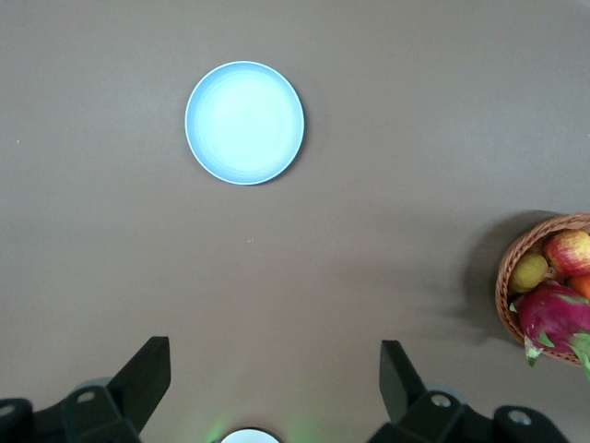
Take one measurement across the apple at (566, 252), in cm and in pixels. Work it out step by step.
Actual size ≈ 7.2 cm
Edge pixels: (566, 230), (566, 275)
Size in the image = 275 - 230 = 45 px
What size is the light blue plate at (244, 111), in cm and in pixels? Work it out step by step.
Actual size ≈ 19.9 cm
Edge pixels: (244, 61), (244, 184)
Size in the image = 184 - 61 = 123 px
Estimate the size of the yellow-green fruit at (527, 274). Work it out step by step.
Actual size ≈ 6.9 cm
Edge pixels: (519, 291), (538, 253)
Size in the image = sqrt((538 - 519)^2 + (291 - 253)^2) = 42 px
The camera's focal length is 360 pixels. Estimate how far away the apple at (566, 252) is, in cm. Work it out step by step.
Depth = focal length * actual size / size in the image = 360 * 7.2 / 45 = 57.6 cm
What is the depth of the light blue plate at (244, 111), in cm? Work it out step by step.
Depth = focal length * actual size / size in the image = 360 * 19.9 / 123 = 58.2 cm
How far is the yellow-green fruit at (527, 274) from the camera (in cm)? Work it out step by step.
Depth = focal length * actual size / size in the image = 360 * 6.9 / 42 = 59.1 cm
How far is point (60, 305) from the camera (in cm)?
69.4
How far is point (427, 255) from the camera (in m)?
0.642
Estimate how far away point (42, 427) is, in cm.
9.8
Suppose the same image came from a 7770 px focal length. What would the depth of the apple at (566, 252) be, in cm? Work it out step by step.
Depth = focal length * actual size / size in the image = 7770 * 7.2 / 45 = 1243.2 cm
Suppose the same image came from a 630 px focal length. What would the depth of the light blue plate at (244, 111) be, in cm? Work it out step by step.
Depth = focal length * actual size / size in the image = 630 * 19.9 / 123 = 101.9 cm
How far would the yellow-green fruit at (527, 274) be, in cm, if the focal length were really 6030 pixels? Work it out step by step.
Depth = focal length * actual size / size in the image = 6030 * 6.9 / 42 = 990.6 cm
